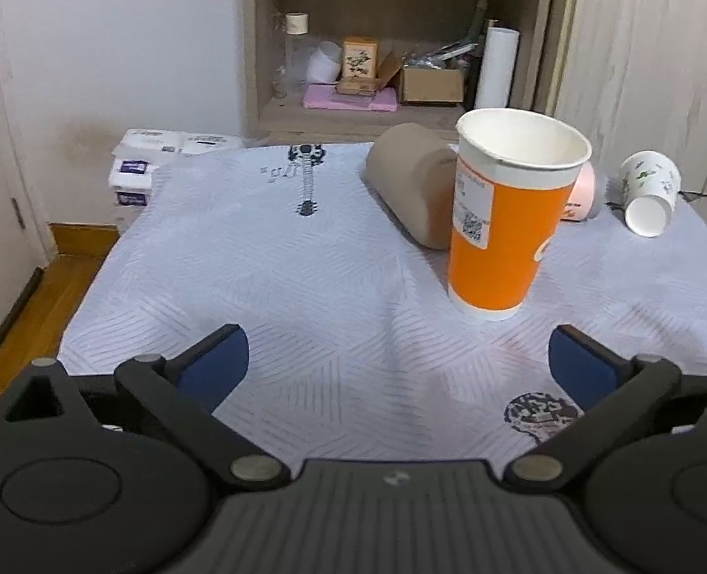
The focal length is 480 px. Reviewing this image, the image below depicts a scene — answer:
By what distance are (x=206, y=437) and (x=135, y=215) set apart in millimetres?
1010

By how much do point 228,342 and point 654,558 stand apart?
0.117 m

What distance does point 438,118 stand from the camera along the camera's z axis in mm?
830

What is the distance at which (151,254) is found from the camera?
37.3 cm

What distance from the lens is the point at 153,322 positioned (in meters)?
0.317

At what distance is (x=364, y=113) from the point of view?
0.826 metres

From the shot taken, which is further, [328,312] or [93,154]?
[93,154]

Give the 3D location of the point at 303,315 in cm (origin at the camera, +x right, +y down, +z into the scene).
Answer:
(-3.5, 2.0, 33.4)

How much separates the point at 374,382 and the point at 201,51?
3.369 ft

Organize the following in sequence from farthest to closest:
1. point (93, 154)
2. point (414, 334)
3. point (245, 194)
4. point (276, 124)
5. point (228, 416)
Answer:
point (93, 154) → point (276, 124) → point (245, 194) → point (414, 334) → point (228, 416)

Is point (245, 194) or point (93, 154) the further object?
point (93, 154)

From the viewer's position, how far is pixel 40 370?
0.285ft

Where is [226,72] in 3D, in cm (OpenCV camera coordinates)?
(-31.8, -50.9, 105.2)

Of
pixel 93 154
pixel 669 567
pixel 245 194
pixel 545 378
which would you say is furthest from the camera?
pixel 93 154

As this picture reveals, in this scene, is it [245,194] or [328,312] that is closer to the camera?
[328,312]

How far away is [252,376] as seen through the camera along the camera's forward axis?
0.290 meters

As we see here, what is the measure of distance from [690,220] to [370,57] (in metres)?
0.678

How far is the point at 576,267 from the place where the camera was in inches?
14.88

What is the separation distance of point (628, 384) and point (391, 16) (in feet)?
3.286

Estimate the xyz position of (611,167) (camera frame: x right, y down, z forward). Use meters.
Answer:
(0.459, -0.203, 0.745)

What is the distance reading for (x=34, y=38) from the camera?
0.958m

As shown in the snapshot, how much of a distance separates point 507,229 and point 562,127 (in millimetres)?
87

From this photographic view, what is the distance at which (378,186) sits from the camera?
417 mm
